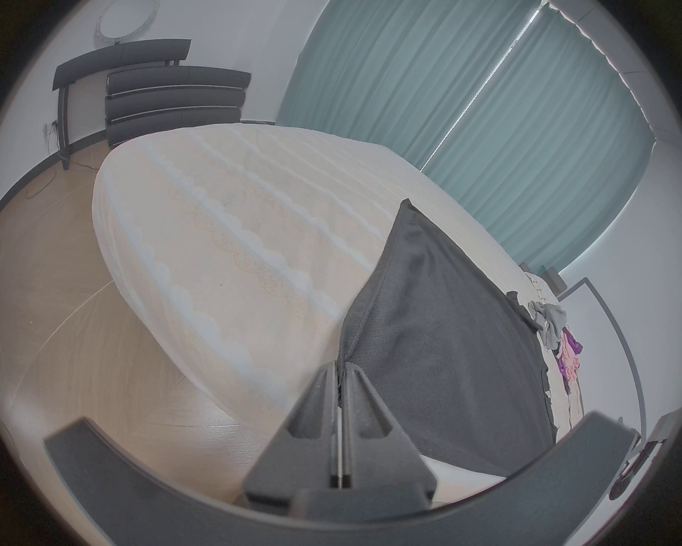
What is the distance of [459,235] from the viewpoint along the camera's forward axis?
50.3cm

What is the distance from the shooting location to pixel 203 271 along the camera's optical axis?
11.9cm

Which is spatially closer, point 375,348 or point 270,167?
point 375,348

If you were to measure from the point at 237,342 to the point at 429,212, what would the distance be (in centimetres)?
54.0

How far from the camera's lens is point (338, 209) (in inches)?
9.91

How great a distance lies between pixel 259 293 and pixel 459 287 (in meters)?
0.293

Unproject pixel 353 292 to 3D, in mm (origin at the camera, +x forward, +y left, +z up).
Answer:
(175, -12, -18)

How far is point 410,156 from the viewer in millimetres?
1380

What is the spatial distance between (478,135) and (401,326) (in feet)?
5.678

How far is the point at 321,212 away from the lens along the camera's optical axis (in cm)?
22.8

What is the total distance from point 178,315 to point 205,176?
16.4cm

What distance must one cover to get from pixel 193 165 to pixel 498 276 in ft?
2.628

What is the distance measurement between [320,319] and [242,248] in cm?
8.8

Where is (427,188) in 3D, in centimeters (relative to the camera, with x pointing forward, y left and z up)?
(74.9, -39.4, 38.5)

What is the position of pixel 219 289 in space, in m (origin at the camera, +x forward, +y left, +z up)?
(0.118, 0.087, -0.012)

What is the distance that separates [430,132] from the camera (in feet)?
3.910

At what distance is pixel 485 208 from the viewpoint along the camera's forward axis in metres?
1.277

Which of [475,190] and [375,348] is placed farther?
[475,190]

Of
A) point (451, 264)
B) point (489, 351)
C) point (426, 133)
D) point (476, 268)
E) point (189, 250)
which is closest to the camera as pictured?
point (189, 250)

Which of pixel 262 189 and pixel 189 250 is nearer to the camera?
pixel 189 250

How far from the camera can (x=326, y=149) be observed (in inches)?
17.01

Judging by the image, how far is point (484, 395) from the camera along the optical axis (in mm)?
149

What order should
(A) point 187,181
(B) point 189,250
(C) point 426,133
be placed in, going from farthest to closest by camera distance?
(C) point 426,133, (A) point 187,181, (B) point 189,250
